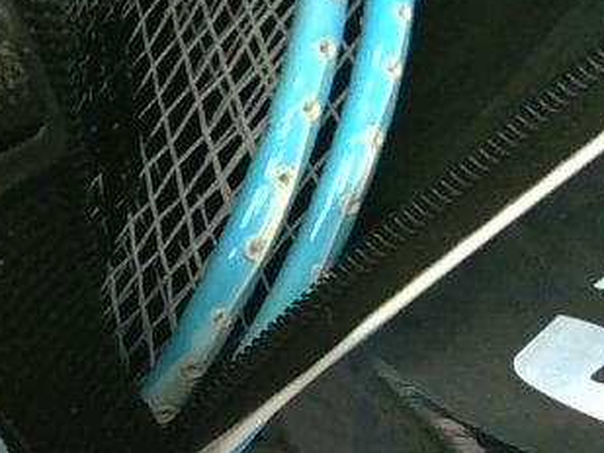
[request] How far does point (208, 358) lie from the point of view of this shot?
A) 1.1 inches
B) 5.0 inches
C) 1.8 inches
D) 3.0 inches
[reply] B) 5.0 inches
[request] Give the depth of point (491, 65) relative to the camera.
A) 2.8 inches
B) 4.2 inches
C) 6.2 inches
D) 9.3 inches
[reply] D) 9.3 inches
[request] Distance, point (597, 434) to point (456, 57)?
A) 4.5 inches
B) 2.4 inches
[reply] A) 4.5 inches
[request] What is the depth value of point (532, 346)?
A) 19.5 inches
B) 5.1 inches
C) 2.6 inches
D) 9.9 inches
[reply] D) 9.9 inches
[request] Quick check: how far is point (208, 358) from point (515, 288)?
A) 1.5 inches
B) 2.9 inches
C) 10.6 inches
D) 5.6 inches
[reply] D) 5.6 inches
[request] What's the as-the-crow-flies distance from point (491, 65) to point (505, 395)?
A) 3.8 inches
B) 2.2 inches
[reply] A) 3.8 inches
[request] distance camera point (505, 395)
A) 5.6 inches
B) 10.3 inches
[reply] B) 10.3 inches
